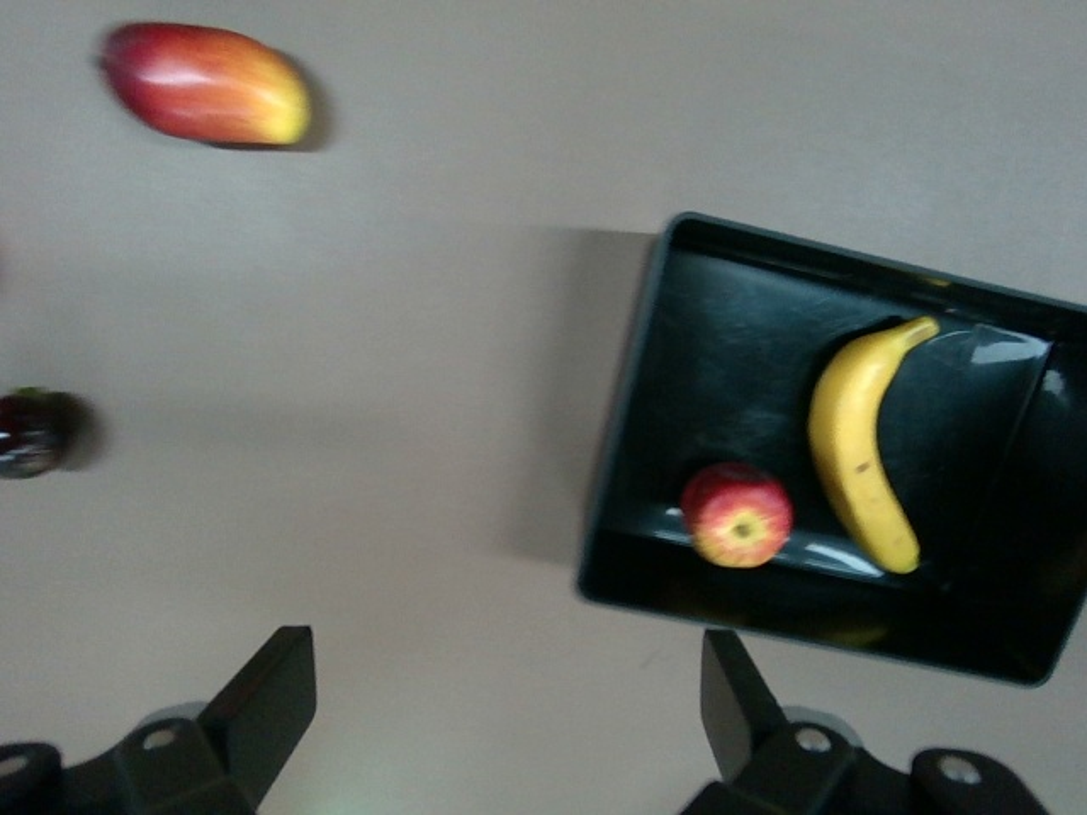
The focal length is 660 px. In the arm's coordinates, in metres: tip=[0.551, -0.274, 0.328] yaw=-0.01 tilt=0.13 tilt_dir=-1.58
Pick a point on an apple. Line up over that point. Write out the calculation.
Apple: at (737, 508)
Spot straight below the gripper: (534, 403)
Offset right in the image ≈ 0.135 m
Offset up in the image ≈ -0.061 m
Image right, in the arm's axes = (cos(yaw), sin(yaw)) = (cos(-0.01), sin(-0.01)) = (1.000, -0.010)
Image up, in the arm's axes = (-sin(yaw), cos(yaw)) = (0.010, 1.000)
Move = offset right * image right + offset up * image up = 0.135 * (1.000, -0.010) + (-0.061) * (0.010, 1.000) = (0.134, -0.062) m
Target = tip + move = (0.551, -0.274) + (0.134, -0.062) = (0.685, -0.336) m
Distance to move = sqrt(0.134^2 + (-0.062)^2) = 0.148 m
Lined up before moving (within 0.02 m)? 0.148 >= 0.02, so no
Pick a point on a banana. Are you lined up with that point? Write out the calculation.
Banana: at (851, 389)
Spot straight below the gripper: (534, 403)
Offset right in the image ≈ 0.218 m
Offset up in the image ≈ 0.012 m
Image right, in the arm's axes = (cos(yaw), sin(yaw)) = (cos(-0.01), sin(-0.01)) = (1.000, -0.010)
Image up, in the arm's axes = (-sin(yaw), cos(yaw)) = (0.010, 1.000)
Move = offset right * image right + offset up * image up = 0.218 * (1.000, -0.010) + 0.012 * (0.010, 1.000) = (0.218, 0.010) m
Target = tip + move = (0.551, -0.274) + (0.218, 0.010) = (0.769, -0.264) m
Distance to move = sqrt(0.218^2 + 0.010^2) = 0.218 m
Lined up (within 0.02 m)? 0.218 >= 0.02, so no
